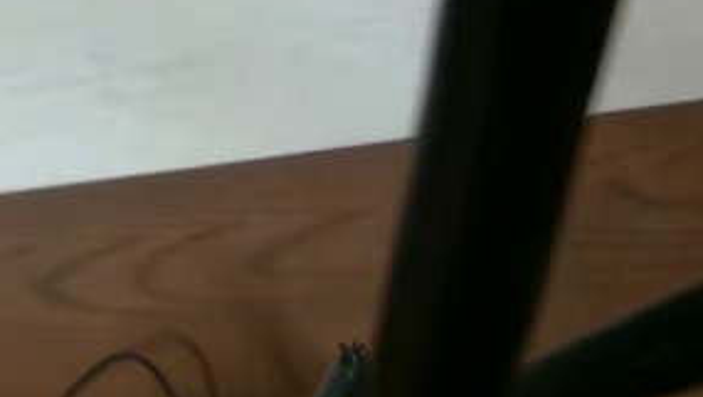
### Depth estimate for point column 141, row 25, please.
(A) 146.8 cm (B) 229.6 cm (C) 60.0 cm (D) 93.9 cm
C

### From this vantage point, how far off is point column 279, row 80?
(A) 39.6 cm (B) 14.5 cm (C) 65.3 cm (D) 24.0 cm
C

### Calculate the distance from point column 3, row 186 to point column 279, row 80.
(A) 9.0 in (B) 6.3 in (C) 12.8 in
C

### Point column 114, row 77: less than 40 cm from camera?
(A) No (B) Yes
A

